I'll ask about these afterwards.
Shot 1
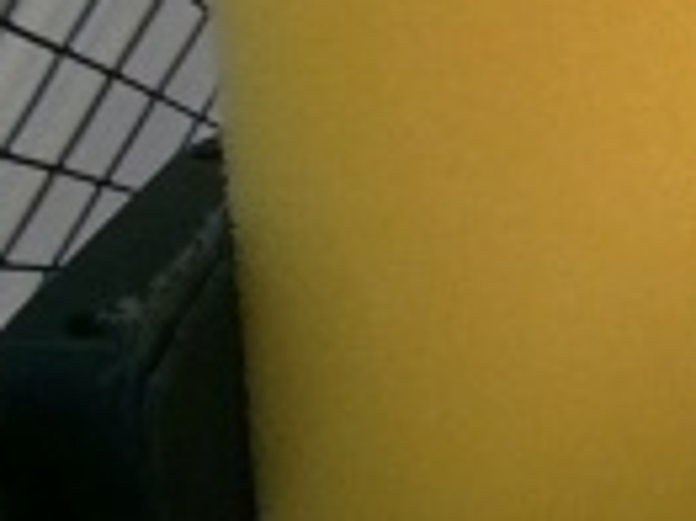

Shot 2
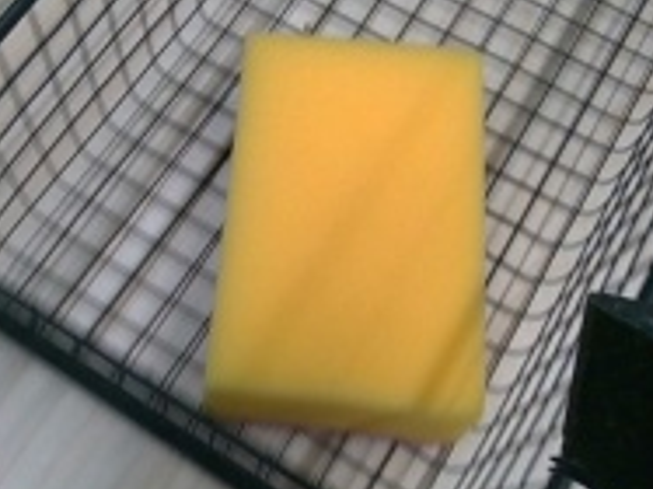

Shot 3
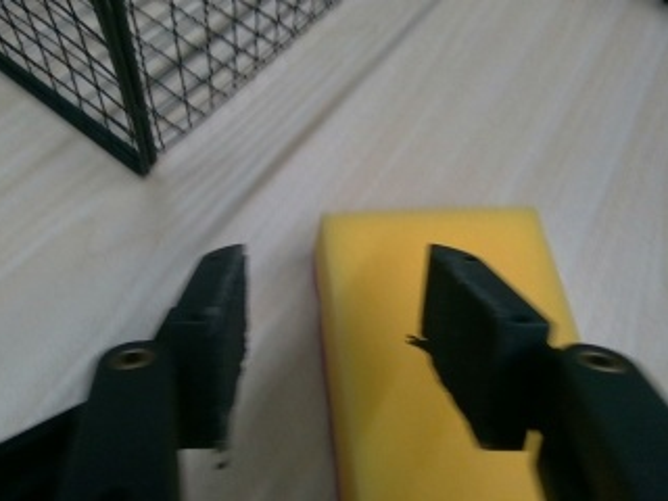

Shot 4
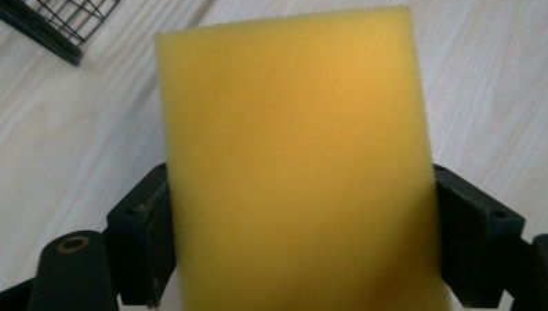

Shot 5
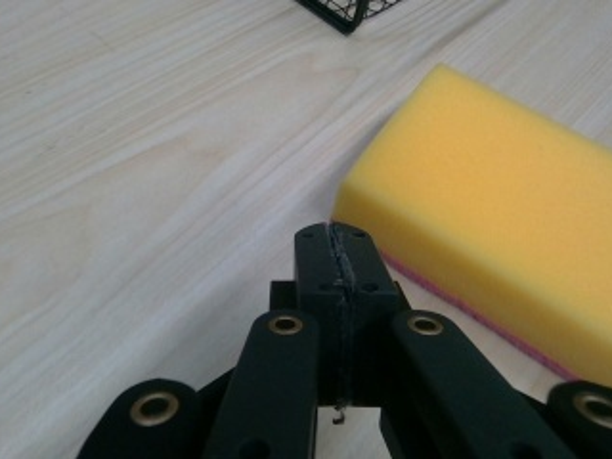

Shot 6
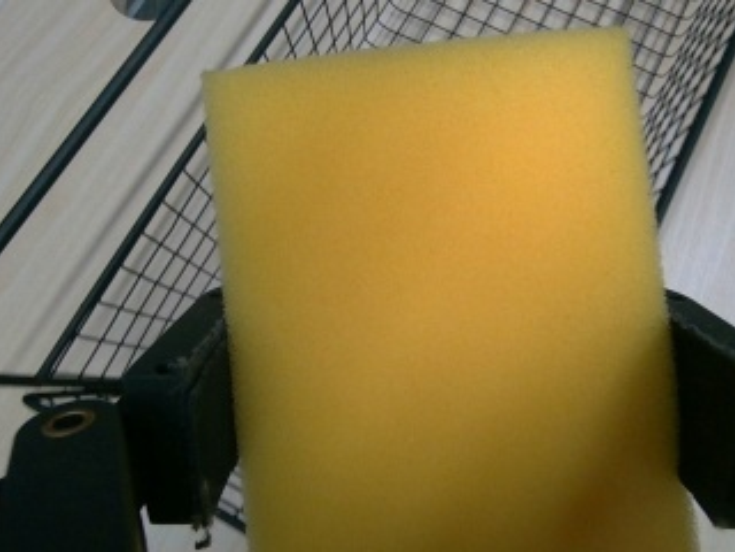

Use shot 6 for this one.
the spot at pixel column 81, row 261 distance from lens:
25 cm
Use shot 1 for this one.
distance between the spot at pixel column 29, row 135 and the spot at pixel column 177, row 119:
2 cm
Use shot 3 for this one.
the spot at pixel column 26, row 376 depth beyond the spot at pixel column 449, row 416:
3 cm
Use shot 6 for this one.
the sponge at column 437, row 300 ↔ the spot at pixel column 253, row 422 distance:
3 cm
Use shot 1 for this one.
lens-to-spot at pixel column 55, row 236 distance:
18 cm
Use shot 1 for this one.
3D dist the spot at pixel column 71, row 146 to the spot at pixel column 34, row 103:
1 cm
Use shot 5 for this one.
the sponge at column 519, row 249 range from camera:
12 cm
